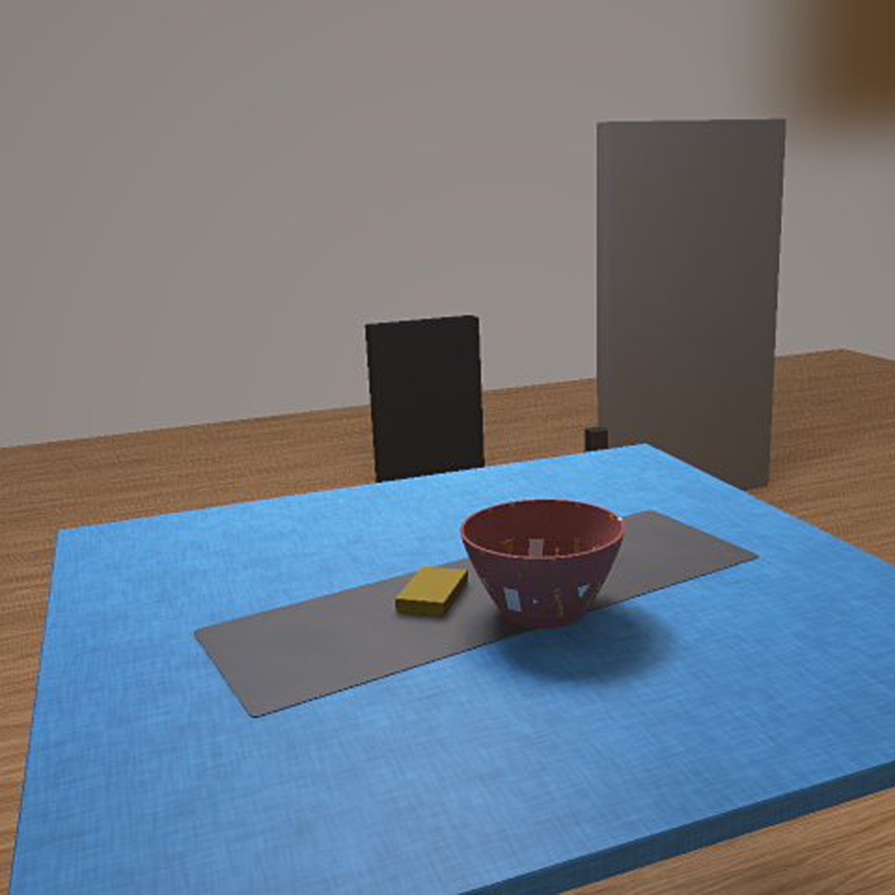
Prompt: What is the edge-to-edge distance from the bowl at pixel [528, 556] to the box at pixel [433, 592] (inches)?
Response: 1.7 in.

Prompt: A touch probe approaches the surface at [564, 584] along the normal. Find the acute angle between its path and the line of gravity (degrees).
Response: 68°.

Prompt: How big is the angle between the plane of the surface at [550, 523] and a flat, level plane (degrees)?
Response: 70°.

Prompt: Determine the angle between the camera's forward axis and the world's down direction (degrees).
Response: 74°.

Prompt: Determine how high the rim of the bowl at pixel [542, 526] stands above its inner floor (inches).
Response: 4.0 in.

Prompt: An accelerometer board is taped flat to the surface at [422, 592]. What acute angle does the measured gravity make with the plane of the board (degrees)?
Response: 88°.

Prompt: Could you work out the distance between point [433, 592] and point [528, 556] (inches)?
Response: 5.1 in.

